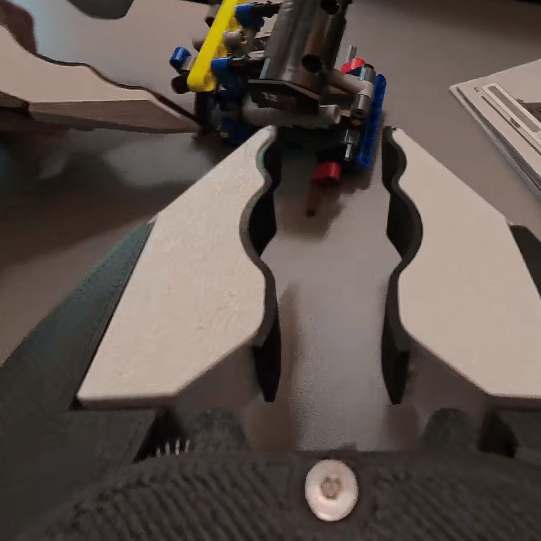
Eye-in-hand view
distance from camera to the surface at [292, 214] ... 21cm.
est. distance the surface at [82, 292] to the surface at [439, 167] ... 8cm.
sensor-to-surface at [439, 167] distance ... 10cm.
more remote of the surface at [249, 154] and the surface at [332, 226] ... The surface at [332, 226].
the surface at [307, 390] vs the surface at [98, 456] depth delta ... 11cm.
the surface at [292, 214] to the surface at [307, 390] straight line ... 8cm.
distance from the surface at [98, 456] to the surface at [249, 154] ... 7cm.
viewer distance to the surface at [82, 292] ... 9cm.
